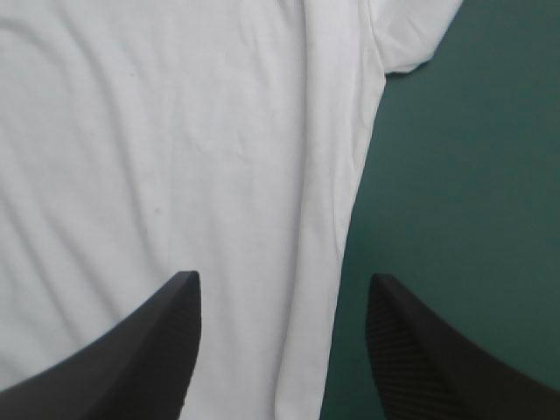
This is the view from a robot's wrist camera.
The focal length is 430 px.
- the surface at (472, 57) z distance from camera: 28.4 centimeters
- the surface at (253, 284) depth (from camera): 28.6 centimeters
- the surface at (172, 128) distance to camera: 30.0 centimeters
